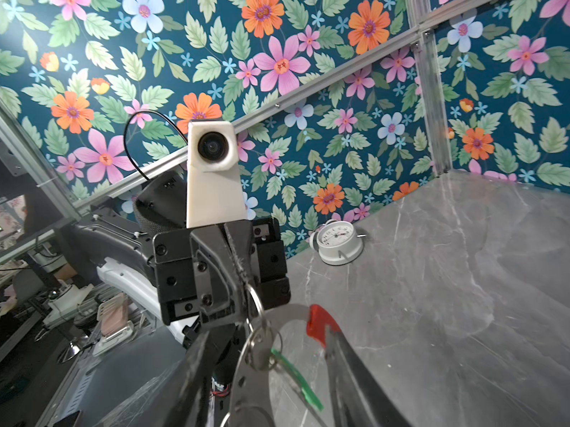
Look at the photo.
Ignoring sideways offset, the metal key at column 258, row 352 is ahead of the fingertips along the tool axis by 0.005m.
